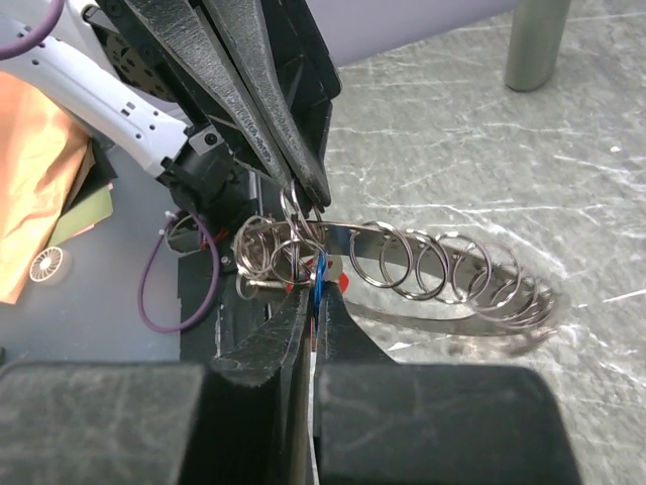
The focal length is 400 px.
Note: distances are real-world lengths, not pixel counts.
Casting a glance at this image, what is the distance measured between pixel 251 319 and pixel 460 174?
33.3 centimetres

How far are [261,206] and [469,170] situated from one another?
0.981 feet

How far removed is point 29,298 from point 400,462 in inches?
30.11

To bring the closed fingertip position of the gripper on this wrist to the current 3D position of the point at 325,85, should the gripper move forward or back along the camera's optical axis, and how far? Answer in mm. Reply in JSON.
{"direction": "forward", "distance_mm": 34}

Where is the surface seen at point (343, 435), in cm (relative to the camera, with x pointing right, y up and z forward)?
(0.1, -1.5, 3.0)

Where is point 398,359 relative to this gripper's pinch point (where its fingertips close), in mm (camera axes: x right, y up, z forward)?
(79, -111, 285)

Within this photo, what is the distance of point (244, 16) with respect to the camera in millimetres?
131

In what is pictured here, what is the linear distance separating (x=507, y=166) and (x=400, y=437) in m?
0.548

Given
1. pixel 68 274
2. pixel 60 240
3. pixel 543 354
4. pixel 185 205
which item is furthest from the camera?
pixel 60 240

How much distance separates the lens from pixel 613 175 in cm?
47.3

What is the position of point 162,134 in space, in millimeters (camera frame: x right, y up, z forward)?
(-192, 120, 449)

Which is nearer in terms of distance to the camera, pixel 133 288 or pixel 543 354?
pixel 543 354

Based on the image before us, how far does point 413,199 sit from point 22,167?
2.243 feet

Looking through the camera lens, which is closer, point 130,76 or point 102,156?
point 130,76

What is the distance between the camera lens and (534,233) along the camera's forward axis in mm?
463

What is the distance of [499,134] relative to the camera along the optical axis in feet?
1.786

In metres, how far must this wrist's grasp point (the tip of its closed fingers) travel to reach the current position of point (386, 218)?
0.388

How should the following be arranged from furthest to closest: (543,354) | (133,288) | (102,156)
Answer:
1. (102,156)
2. (133,288)
3. (543,354)

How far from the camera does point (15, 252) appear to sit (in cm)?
64.5

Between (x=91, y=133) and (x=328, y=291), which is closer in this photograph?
(x=328, y=291)

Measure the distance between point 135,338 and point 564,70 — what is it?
0.713 meters

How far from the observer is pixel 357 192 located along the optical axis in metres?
0.558

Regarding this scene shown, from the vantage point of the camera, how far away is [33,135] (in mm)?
717

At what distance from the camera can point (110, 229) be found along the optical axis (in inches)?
25.47

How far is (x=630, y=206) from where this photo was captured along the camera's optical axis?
449mm

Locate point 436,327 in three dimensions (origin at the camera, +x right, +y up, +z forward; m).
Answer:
(0.117, -0.097, 0.439)

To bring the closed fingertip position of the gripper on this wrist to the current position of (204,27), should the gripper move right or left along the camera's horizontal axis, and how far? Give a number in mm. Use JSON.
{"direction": "left", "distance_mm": 37}
